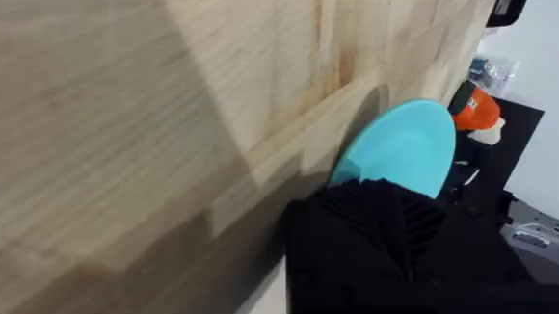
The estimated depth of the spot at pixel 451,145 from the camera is 22cm.
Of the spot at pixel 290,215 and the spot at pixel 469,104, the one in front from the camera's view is the spot at pixel 290,215.
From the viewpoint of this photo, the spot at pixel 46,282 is 6cm away.
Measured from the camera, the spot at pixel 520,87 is 209cm away.
